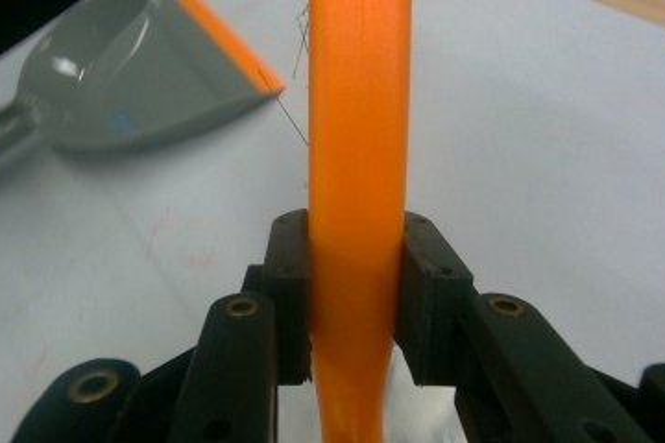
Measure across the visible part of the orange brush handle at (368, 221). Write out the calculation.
Physical size ≈ 2.0 cm
Edge pixels: (311, 221), (401, 221)
Apparent size = 401 - 311 = 90 px
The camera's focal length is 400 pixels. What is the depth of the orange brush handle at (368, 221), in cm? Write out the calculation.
Depth = focal length · physical size / apparent size = 400 · 2.0 / 90 = 8.9 cm
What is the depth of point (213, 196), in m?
0.242
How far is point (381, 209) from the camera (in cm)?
8.8
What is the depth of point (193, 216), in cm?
23.9
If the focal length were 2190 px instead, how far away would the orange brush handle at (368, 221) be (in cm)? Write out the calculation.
Depth = focal length · physical size / apparent size = 2190 · 2.0 / 90 = 48.7 cm
